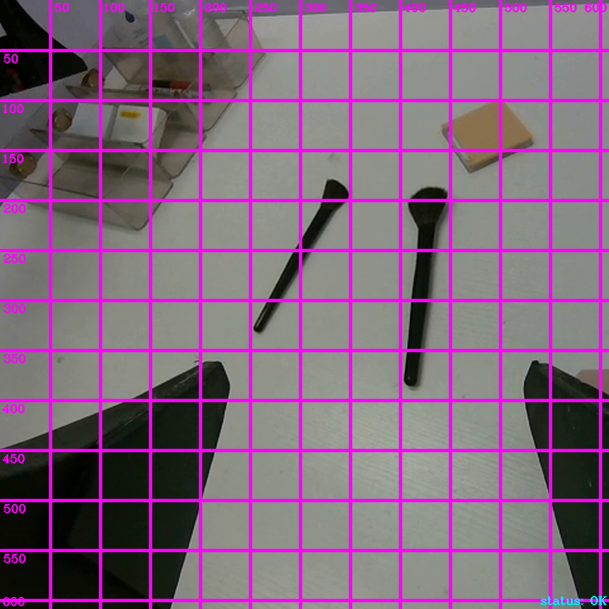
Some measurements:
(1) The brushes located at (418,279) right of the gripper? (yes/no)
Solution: Yes
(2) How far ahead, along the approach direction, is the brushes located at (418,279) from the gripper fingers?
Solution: 21.0 centimetres
